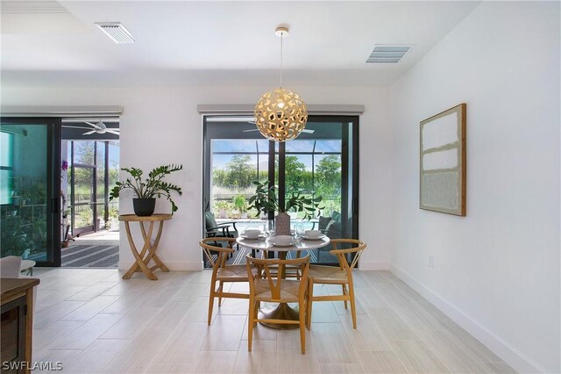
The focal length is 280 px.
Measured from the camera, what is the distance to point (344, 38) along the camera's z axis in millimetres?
2787

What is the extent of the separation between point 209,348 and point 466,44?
131 inches

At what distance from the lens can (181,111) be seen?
4.27 m

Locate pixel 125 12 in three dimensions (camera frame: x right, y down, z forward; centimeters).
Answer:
(-133, -150, 241)

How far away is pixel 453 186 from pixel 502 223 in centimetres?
61

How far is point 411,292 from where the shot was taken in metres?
3.32

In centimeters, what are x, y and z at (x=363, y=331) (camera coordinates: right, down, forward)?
(71, 124, 241)

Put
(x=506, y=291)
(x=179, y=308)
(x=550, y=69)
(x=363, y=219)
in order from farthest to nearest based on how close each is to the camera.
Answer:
(x=363, y=219) > (x=179, y=308) > (x=506, y=291) > (x=550, y=69)

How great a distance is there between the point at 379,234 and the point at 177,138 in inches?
134

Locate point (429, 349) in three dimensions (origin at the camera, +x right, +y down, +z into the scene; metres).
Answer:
(1.14, 1.24, 2.14)

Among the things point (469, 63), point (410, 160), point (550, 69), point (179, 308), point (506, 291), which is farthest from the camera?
point (410, 160)

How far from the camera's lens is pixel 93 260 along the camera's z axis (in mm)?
4852

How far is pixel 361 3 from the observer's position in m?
2.28

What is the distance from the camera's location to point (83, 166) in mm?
7473

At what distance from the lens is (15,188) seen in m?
4.32

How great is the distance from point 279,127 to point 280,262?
3.96 ft

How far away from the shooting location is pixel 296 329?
95.6 inches

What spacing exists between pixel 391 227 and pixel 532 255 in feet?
7.93

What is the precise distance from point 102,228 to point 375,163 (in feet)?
25.5

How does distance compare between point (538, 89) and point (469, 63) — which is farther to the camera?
point (469, 63)

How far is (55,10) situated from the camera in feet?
9.06

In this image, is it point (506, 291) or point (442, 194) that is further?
point (442, 194)

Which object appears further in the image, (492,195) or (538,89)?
(492,195)
